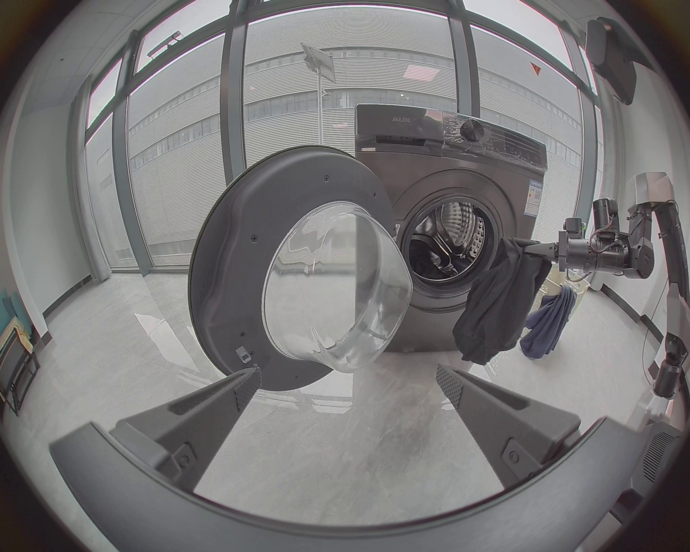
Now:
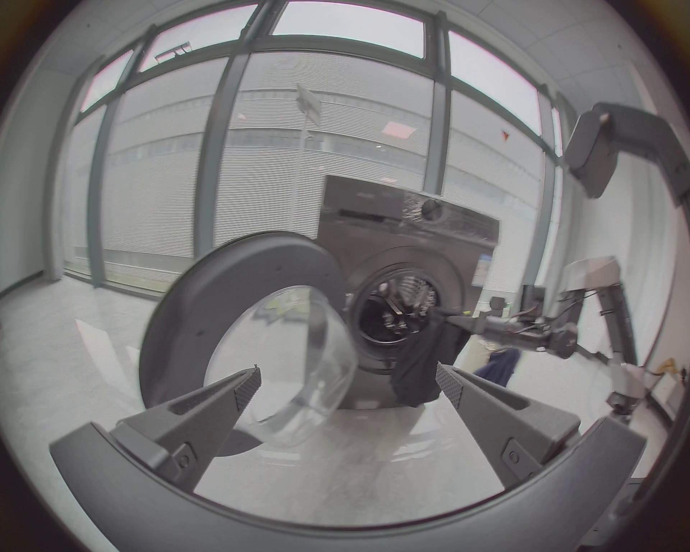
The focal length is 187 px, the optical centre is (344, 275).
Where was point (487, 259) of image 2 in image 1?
[537, 186]
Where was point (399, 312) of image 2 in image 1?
[447, 251]
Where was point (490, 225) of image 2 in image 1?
[535, 149]
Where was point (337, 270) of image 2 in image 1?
[382, 194]
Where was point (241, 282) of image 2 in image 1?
[288, 190]
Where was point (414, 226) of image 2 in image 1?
[457, 147]
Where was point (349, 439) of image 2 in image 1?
[401, 385]
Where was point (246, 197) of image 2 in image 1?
hidden
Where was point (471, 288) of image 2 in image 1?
[524, 218]
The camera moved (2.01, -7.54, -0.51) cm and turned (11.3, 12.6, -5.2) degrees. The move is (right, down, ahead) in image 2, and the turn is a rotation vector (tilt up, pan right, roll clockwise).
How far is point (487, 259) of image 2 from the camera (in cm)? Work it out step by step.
Same point in image 1: (537, 186)
Lens distortion: too large to triangulate
Depth ≈ 52.8 cm
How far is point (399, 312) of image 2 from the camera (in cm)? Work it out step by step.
Same point in image 1: (447, 251)
Lens distortion: too large to triangulate
Depth ≈ 86.6 cm
